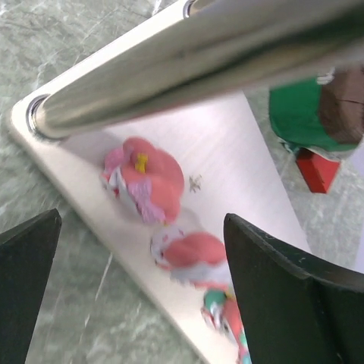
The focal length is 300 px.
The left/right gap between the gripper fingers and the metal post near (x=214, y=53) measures 2.0 centimetres to the right.
